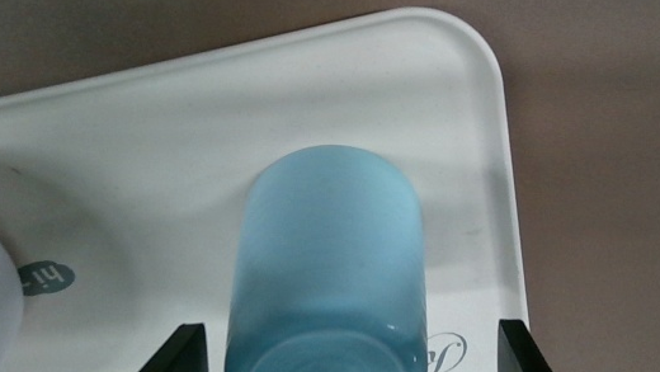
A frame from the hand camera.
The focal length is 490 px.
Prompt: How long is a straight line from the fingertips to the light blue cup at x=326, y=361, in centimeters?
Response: ~3.8 cm

